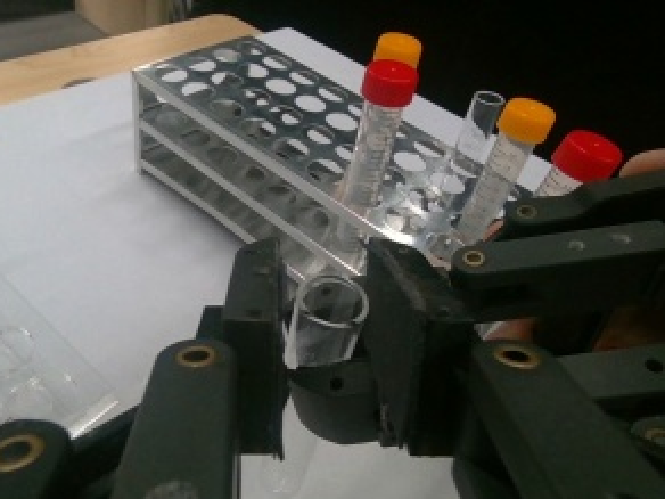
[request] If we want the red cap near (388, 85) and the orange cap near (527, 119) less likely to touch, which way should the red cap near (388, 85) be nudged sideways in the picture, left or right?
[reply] left
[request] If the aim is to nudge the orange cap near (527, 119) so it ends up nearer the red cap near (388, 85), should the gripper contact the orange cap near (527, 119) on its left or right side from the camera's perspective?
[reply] right
